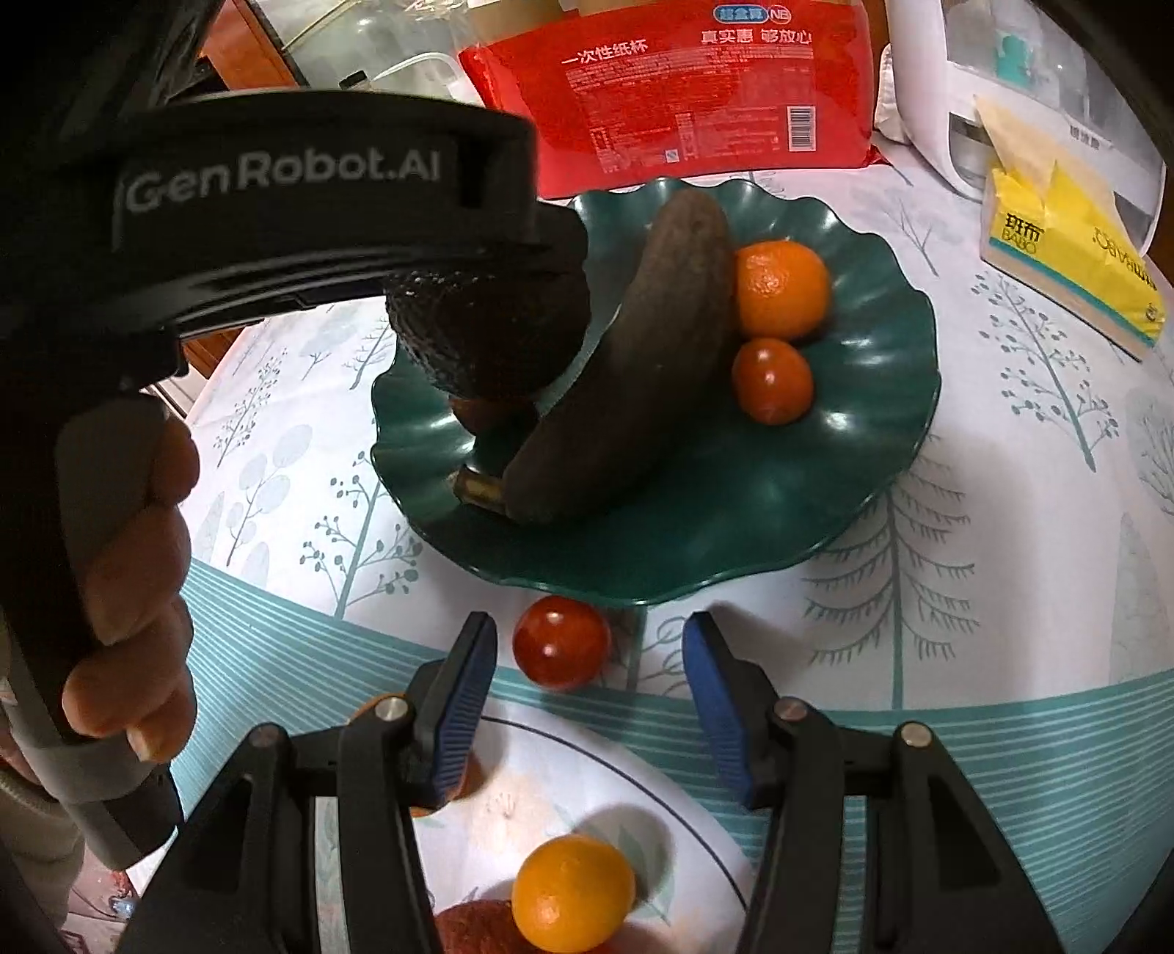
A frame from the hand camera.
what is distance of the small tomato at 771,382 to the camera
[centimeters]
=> 12.9 cm
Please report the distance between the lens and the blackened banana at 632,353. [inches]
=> 4.8 in
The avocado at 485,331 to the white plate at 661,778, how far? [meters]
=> 0.129 m
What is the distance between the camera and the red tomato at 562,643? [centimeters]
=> 11.3 cm
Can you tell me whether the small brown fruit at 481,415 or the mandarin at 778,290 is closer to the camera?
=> the mandarin
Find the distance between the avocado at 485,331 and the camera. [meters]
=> 0.103 m
